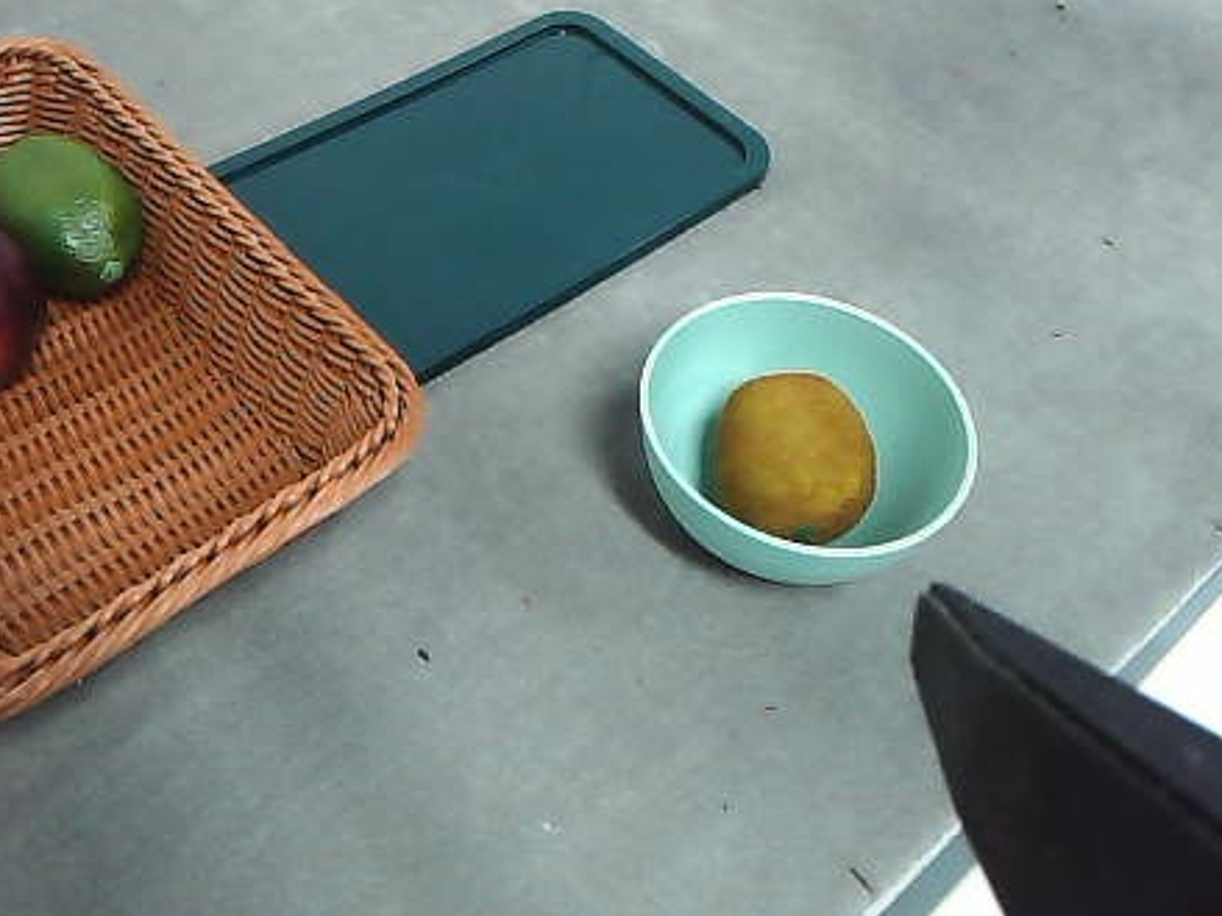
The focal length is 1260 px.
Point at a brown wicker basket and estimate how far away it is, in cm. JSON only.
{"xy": [182, 407], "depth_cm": 50.8}
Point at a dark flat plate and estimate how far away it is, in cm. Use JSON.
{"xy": [502, 185], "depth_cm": 61.6}
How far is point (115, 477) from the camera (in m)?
0.484
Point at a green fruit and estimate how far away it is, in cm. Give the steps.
Position in the image: (65, 210)
Edge pixels: (10, 145), (126, 277)
Size in the image = √((126 - 10)² + (277 - 145)²) = 176 px
Physical size ≈ 7.4 cm
Depth = focal length × physical size / size in the image = 1260 × 7.4 / 176 = 53.0 cm
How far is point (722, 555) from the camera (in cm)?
45.9
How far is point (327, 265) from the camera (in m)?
0.574
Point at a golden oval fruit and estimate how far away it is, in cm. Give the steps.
Position in the image: (791, 452)
Edge pixels: (769, 534), (825, 376)
Size in the image = √((825 - 769)² + (534 - 376)²) = 168 px
Physical size ≈ 6.5 cm
Depth = focal length × physical size / size in the image = 1260 × 6.5 / 168 = 48.8 cm
